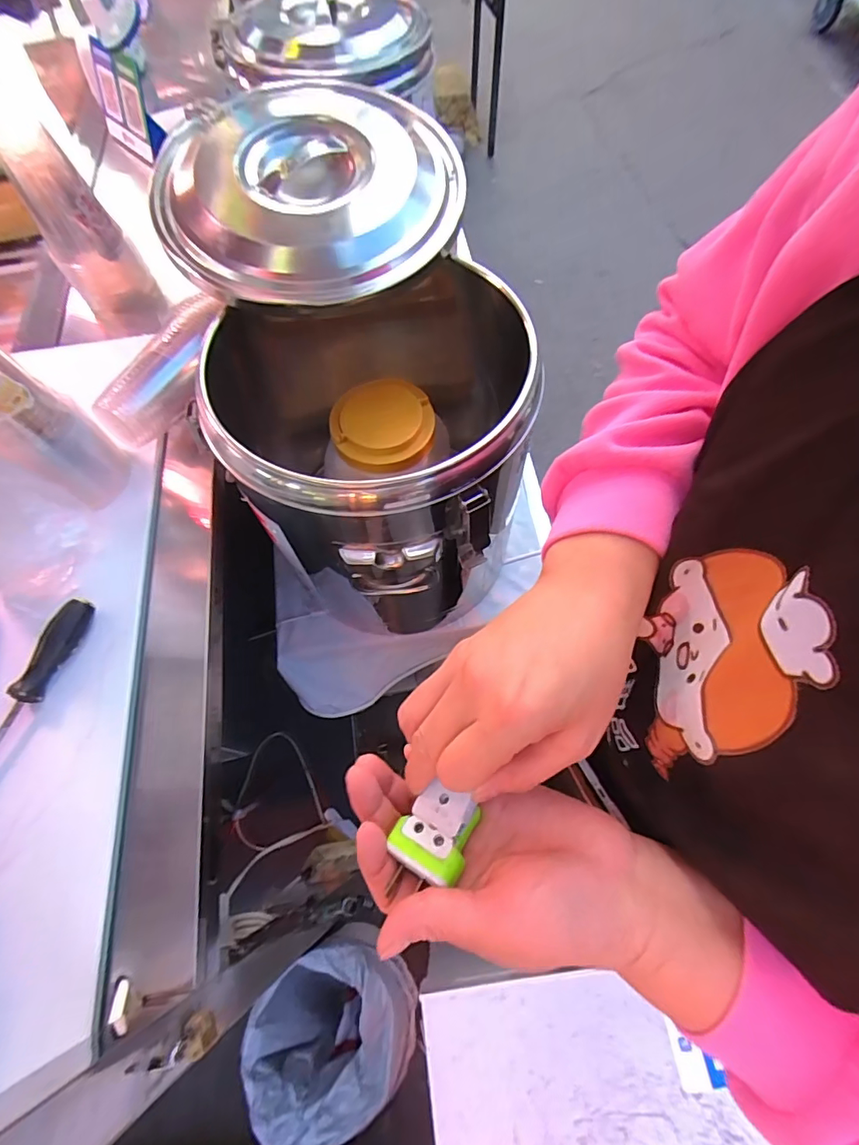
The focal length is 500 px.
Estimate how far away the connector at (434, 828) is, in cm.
26.4
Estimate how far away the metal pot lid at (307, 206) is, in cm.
51.0
